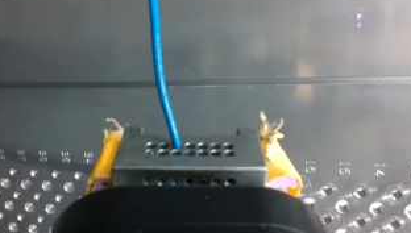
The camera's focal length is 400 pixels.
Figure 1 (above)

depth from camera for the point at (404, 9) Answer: About 242 mm.
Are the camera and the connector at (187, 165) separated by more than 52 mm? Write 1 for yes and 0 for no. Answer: 1
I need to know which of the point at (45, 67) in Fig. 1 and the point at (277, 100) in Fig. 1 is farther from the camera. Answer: The point at (45, 67) in Fig. 1.
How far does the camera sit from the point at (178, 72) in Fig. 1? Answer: About 287 mm.
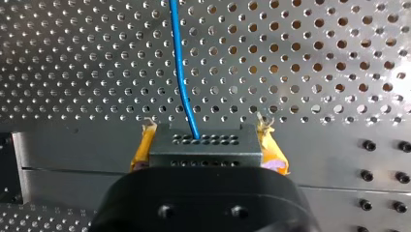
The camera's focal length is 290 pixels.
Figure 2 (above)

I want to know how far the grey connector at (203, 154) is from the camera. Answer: About 109 mm.
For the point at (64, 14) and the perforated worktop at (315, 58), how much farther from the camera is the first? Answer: About 66 mm.
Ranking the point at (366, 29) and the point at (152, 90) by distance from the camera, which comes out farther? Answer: The point at (152, 90).
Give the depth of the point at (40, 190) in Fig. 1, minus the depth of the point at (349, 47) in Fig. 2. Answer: 56 mm.
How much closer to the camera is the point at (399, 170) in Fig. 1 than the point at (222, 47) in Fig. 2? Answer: 56 mm.
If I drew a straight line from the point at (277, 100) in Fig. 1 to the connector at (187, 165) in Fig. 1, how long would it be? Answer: About 174 mm.
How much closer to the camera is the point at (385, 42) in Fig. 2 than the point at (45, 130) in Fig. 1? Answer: 51 mm.
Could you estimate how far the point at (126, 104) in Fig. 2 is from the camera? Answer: About 359 mm.
